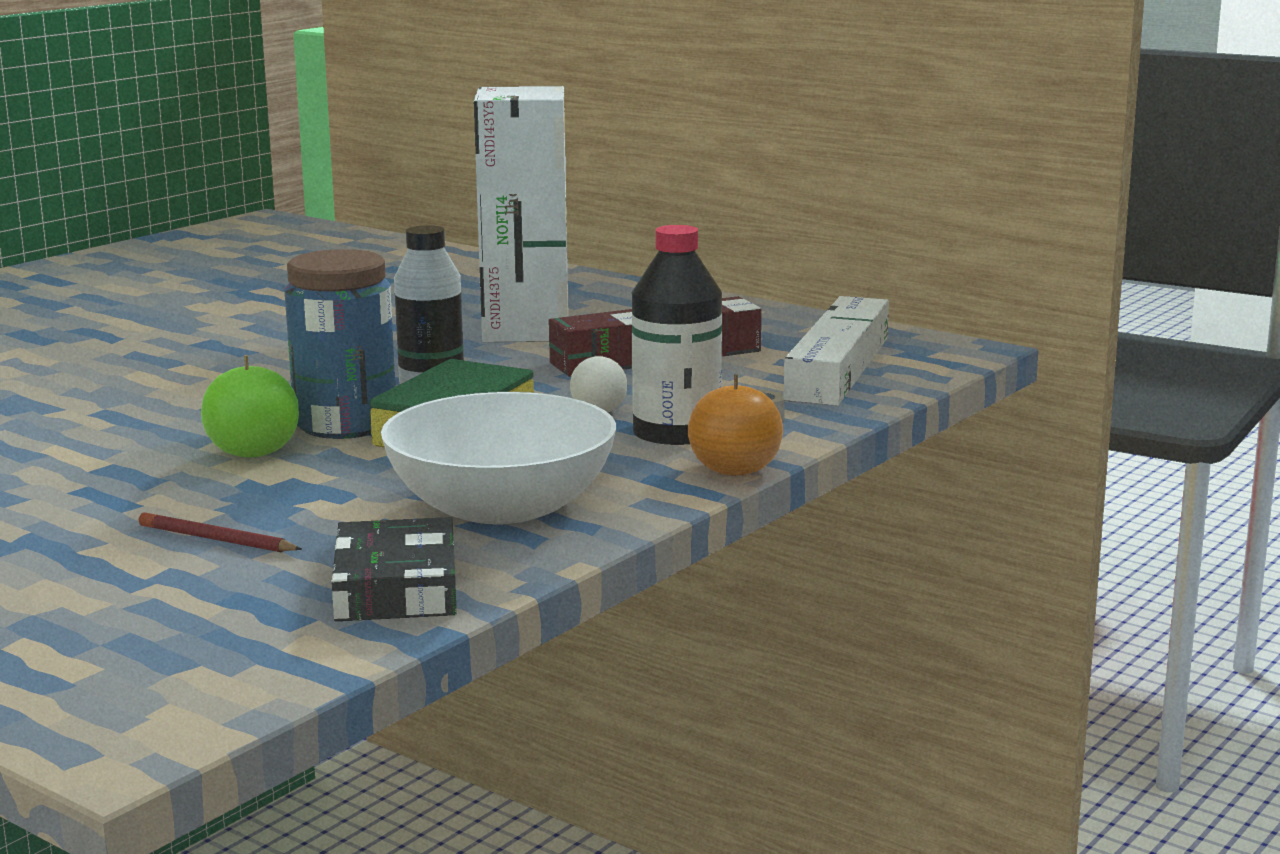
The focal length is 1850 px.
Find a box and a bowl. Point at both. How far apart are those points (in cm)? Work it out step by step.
Box: pixel (521, 211), depth: about 153.4 cm
Bowl: pixel (499, 443), depth: about 125.6 cm
Gap across the image: about 19.0 cm
Depth gap = 153.4 - 125.6 = 27.8 cm
Total distance = sqrt(gap across the image^2 + depth gap^2) = sqrt(19.0^2 + 27.8^2) = 33.7 cm
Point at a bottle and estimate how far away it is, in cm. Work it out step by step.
Location: (674, 337)
Edge pixels: (676, 225), (676, 444)
Span in the image = 444 - 225 = 219 px
Physical span: about 15.5 cm
Depth = focal length * physical span / span in the image = 1850 * 15.5 / 219 = 130.9 cm
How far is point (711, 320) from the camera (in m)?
1.299
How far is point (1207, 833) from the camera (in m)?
2.198
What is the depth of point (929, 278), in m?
1.727
